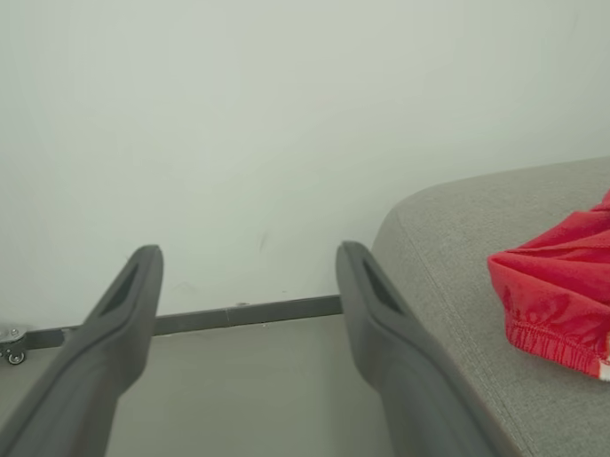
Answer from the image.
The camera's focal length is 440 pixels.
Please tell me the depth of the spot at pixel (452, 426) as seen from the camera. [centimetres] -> 6.8 centimetres
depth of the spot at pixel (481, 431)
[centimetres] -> 6.7 centimetres
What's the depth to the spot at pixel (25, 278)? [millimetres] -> 846 millimetres
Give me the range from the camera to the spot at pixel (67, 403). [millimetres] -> 63 millimetres
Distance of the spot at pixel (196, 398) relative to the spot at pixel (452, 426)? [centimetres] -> 77.3 centimetres
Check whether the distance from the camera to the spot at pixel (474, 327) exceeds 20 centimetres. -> Yes
